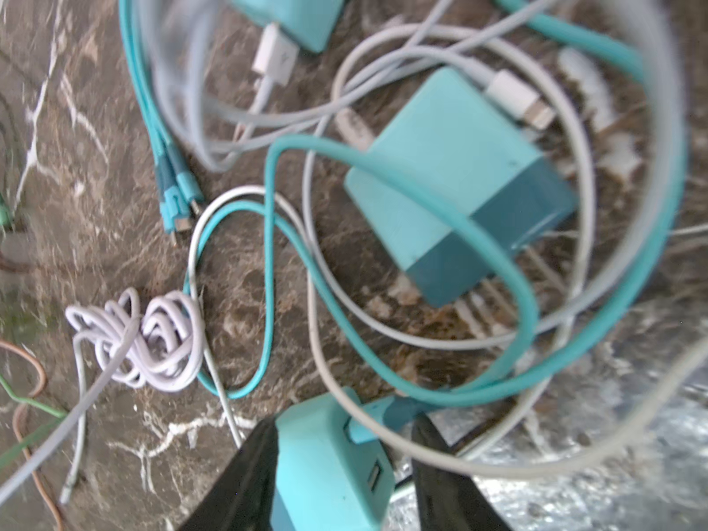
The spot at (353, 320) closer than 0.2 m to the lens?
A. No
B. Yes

B

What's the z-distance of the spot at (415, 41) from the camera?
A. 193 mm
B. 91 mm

B

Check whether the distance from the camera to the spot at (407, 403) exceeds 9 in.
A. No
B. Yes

A

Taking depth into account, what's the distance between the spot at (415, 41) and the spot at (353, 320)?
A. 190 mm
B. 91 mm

B

